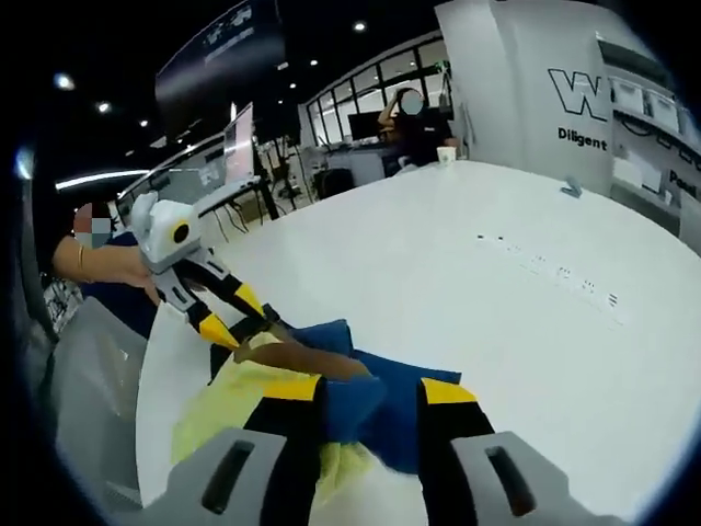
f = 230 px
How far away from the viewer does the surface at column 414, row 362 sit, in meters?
0.191 meters
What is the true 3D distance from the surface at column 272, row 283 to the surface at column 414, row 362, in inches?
10.0 inches
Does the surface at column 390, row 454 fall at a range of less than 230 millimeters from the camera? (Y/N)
Y
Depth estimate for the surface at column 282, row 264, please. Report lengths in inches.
15.4 inches
